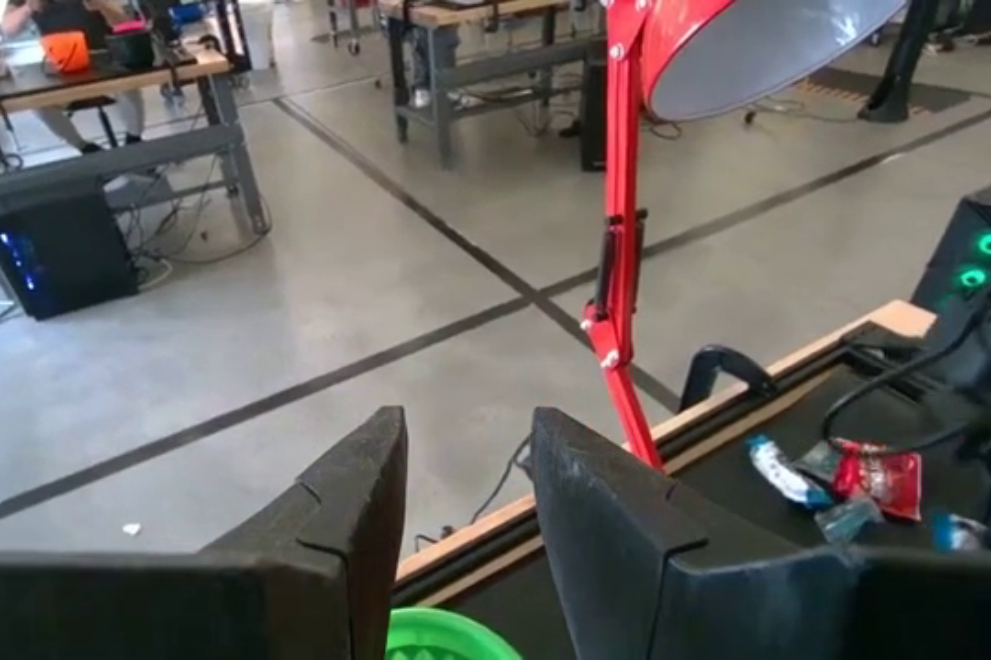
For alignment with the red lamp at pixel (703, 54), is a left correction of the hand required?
No.

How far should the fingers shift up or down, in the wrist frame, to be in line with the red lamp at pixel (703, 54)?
It's 8.6 centimeters up.

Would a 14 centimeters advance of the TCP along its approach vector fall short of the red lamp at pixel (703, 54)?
Yes.

